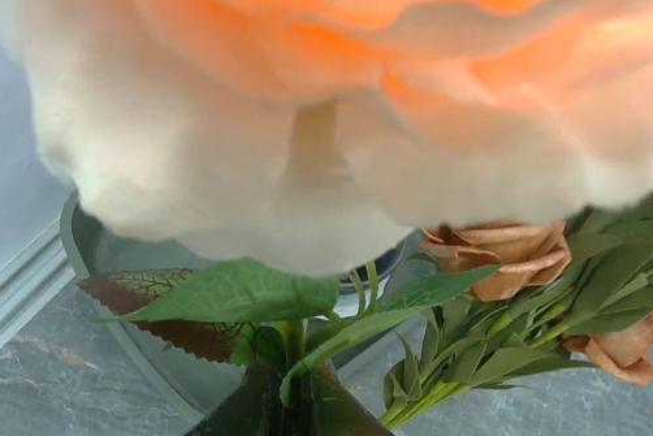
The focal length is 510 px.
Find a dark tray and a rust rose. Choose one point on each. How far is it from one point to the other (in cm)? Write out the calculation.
Dark tray: pixel (195, 384), depth ≈ 42.3 cm
Rust rose: pixel (531, 254), depth ≈ 16.9 cm
Gap in the image plane ≈ 18.7 cm
Depth gap = 42.3 - 16.9 = 25.4 cm
Total distance = √(gap in the image plane² + depth gap²) = √(18.7² + 25.4²) = 31.5 cm
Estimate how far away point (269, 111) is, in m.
0.065
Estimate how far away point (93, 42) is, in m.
0.063
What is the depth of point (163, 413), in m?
0.409
